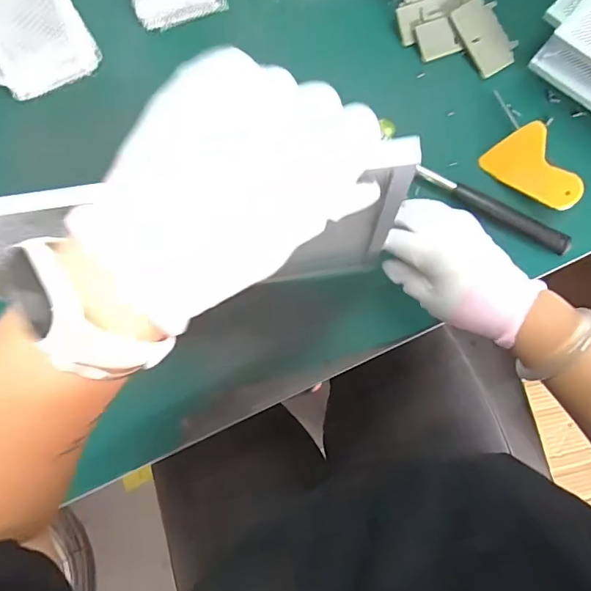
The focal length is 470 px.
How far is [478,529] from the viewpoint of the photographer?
26.7 cm

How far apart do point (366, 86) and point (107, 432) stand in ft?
1.588

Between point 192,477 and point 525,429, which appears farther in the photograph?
point 525,429

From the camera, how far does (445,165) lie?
539 millimetres

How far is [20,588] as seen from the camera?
21.7 cm

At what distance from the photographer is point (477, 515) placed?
27.7 cm

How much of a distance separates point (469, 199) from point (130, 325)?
41.1cm

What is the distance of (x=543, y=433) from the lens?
78.9 cm

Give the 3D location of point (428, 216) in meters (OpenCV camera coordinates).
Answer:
(0.121, -0.072, 0.425)

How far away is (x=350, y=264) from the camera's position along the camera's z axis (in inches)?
18.43

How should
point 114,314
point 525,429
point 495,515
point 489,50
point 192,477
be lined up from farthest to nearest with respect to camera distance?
point 525,429
point 192,477
point 489,50
point 495,515
point 114,314

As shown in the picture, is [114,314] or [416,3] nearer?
[114,314]

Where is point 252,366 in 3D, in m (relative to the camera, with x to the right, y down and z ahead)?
(-0.043, 0.072, 0.465)

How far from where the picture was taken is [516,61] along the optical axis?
0.548 metres

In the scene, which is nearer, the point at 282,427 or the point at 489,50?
the point at 489,50

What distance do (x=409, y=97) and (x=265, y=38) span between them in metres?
0.193

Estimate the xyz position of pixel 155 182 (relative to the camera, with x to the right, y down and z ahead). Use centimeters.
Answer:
(-6.0, -4.8, 20.0)

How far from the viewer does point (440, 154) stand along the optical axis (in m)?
0.544

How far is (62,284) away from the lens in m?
0.189

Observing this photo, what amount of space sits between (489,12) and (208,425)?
559 mm

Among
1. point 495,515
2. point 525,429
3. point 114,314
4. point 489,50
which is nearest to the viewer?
point 114,314

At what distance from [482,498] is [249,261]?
21.4 cm

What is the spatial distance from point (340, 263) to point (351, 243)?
2.3 cm
